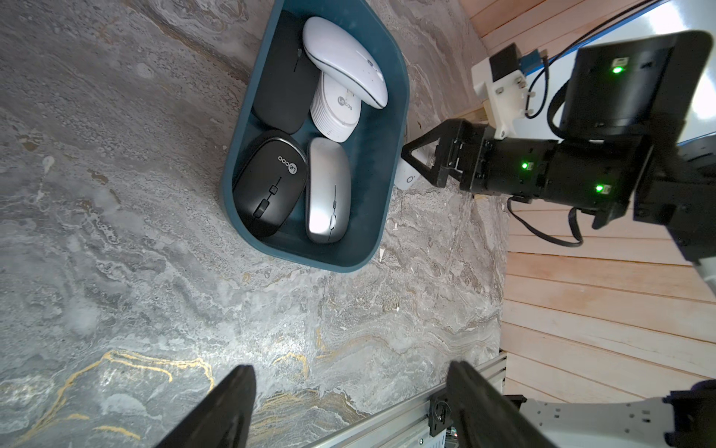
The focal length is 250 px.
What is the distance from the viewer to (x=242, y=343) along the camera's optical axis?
9.48 inches

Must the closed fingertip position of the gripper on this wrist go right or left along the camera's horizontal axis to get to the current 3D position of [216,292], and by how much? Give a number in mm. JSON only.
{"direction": "left", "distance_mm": 121}

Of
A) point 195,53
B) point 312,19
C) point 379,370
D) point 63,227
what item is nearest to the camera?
point 63,227

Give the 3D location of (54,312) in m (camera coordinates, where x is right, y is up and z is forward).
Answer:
(-0.194, -0.051, 0.163)

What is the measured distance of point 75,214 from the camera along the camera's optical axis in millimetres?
167

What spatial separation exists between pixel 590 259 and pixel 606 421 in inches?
17.21

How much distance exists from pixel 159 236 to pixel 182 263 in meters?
0.03

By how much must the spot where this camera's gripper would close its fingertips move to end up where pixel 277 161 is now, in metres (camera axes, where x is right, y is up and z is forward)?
(-0.066, 0.107, 0.129)

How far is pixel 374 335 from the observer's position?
36.0cm

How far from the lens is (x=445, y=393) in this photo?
0.48 metres

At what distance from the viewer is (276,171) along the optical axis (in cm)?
22.5

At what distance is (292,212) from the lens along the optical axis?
269 mm

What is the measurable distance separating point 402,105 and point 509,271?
0.68 metres

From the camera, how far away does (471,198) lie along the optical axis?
0.55 metres

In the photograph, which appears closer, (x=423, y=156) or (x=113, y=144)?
(x=113, y=144)

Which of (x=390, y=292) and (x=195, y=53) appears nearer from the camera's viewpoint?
(x=195, y=53)

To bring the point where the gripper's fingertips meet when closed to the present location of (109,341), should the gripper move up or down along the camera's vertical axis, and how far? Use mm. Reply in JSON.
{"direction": "down", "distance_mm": 25}

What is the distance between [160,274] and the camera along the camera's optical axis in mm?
198

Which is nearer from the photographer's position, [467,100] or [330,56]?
[330,56]

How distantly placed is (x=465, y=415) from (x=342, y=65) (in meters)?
0.26

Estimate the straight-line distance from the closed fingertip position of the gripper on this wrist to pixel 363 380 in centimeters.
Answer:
29.3

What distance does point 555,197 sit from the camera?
9.05 inches

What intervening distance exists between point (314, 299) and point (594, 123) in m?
0.29

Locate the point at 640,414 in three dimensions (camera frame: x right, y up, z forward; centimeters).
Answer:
(36.4, -21.7, 31.3)

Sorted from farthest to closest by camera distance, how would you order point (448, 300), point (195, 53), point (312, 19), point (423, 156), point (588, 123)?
point (448, 300) → point (423, 156) → point (312, 19) → point (195, 53) → point (588, 123)

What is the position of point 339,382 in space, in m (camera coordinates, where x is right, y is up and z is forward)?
(-0.015, -0.182, 0.320)

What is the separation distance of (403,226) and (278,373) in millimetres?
253
